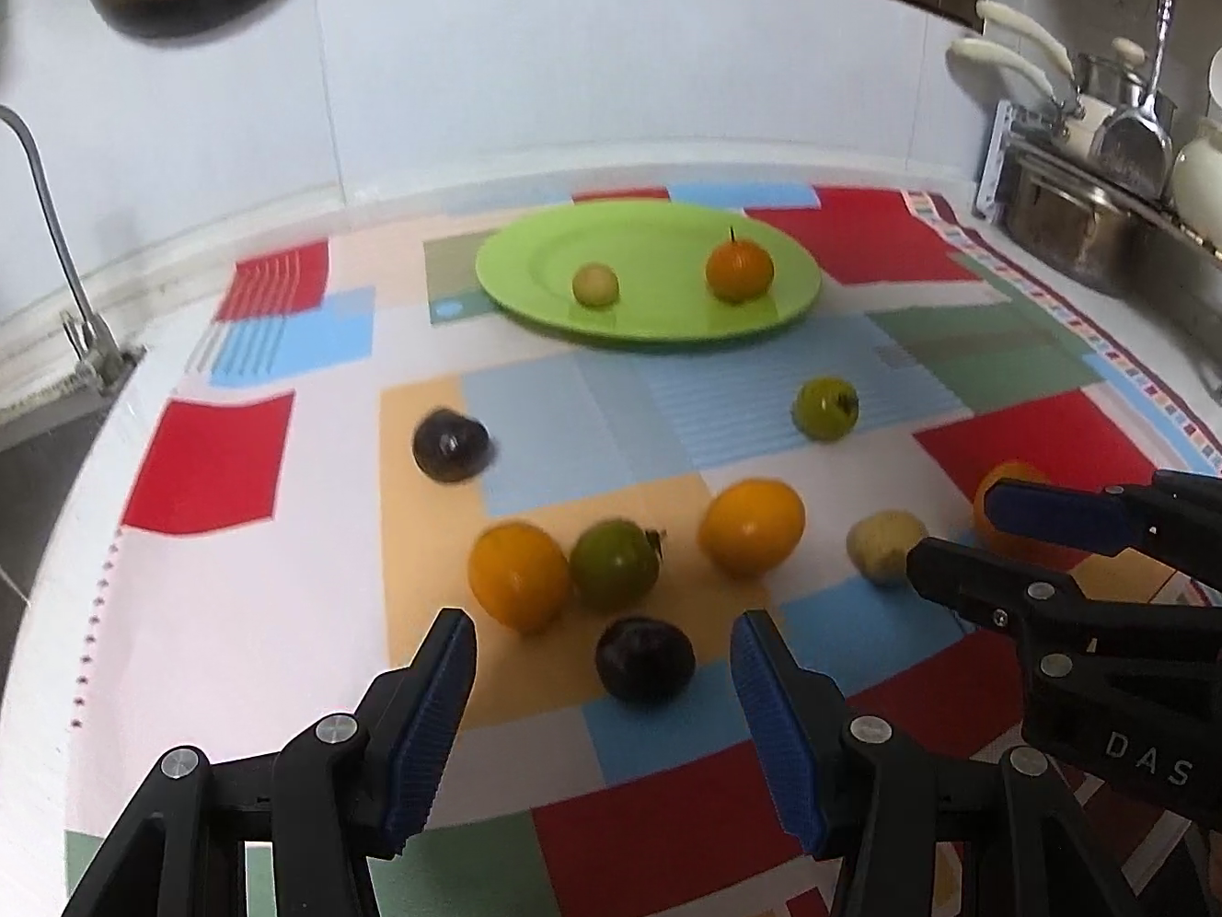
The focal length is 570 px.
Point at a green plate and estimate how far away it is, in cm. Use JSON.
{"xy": [657, 244], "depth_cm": 38.0}
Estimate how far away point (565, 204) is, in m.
0.42
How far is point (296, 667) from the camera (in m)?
0.16
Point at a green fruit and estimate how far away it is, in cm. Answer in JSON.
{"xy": [616, 556], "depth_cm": 17.0}
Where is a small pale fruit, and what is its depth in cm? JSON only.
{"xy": [877, 543], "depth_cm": 17.6}
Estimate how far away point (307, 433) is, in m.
0.25
